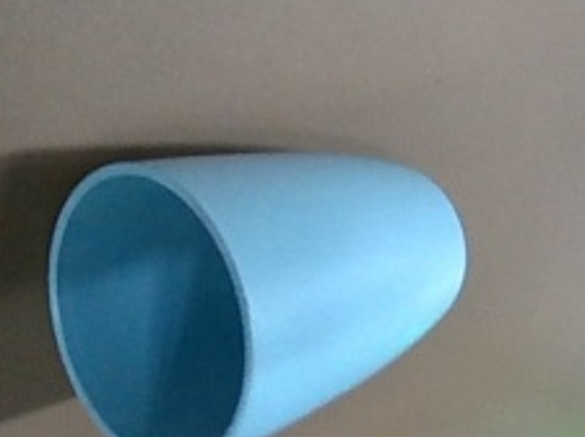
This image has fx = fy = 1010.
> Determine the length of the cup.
approx. 11.5cm
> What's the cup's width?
approx. 7.2cm
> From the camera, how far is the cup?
approx. 22.7cm
